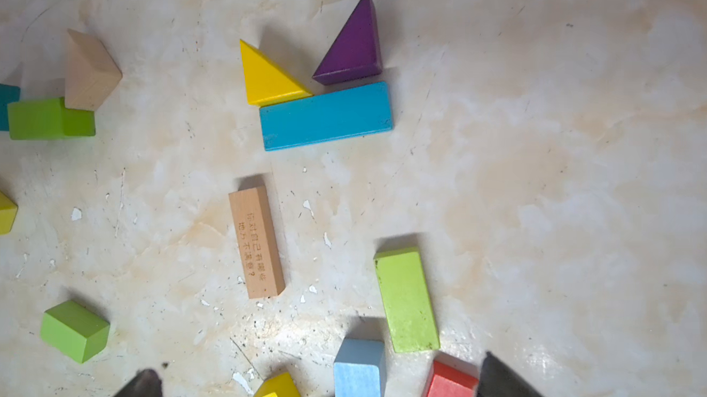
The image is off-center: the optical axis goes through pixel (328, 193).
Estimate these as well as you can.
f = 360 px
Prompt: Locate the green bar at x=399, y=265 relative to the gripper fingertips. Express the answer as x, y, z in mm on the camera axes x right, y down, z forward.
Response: (49, -1, 139)

